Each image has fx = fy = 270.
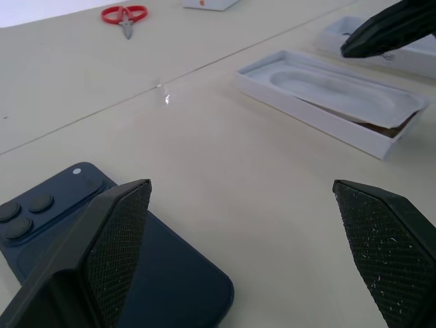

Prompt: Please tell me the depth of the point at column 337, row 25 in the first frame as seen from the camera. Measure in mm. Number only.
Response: 402

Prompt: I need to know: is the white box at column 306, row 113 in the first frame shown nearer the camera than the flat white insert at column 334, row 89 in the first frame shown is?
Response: Yes

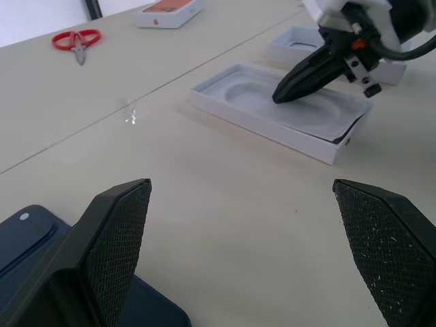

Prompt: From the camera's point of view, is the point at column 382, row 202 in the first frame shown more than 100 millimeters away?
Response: No

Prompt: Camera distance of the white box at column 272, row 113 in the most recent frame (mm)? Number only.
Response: 283

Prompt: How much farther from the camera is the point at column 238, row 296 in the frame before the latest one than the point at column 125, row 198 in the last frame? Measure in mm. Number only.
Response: 67

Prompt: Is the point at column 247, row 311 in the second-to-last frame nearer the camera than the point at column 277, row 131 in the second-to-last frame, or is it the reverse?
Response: point at column 247, row 311 in the second-to-last frame

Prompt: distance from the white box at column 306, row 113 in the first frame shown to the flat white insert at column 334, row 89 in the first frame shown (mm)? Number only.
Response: 68

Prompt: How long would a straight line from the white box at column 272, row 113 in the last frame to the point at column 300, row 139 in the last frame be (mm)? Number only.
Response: 61

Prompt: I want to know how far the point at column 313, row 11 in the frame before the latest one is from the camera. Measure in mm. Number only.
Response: 512

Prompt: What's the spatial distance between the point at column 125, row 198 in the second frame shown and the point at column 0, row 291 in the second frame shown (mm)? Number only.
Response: 146

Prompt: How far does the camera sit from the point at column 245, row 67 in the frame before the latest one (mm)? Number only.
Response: 307

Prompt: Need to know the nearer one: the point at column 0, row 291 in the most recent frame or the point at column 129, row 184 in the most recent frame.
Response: point at column 129, row 184 in the most recent frame

